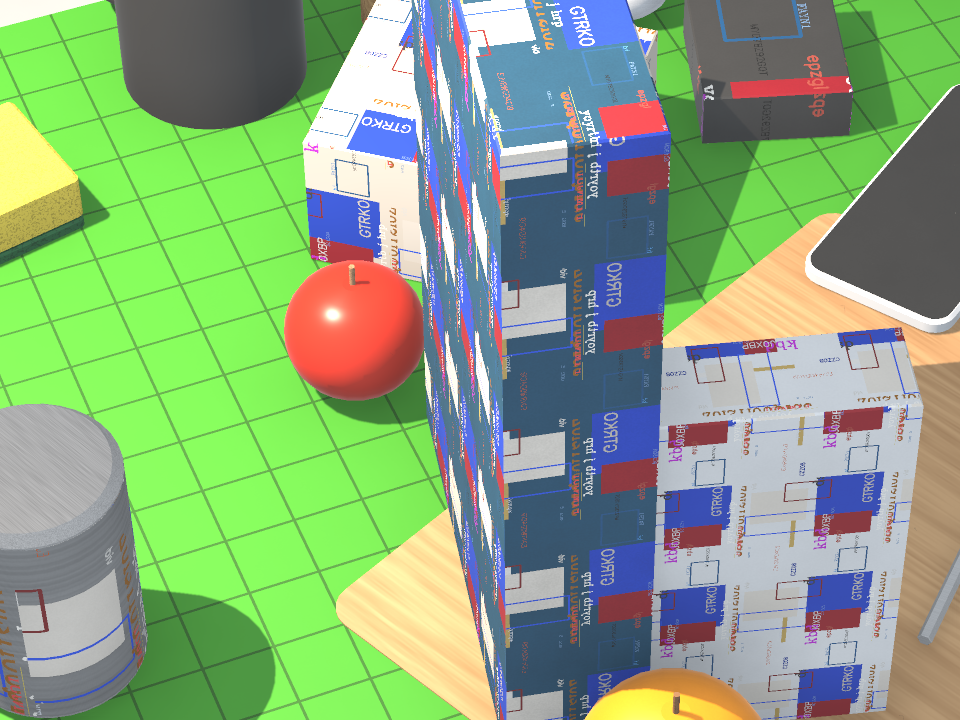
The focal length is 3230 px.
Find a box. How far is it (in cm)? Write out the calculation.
Position in the image: (785, 516)
Opposite edges: (656, 516), (908, 526)
Size in pixels = √((908 - 656)² + (526 - 516)²) = 252 px
Real size ≈ 9.6 cm
Depth = focal length × real size / size in pixels = 3230 × 9.6 / 252 = 123.0 cm
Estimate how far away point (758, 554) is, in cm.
119.2
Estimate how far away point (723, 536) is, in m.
1.183
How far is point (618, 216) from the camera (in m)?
1.053
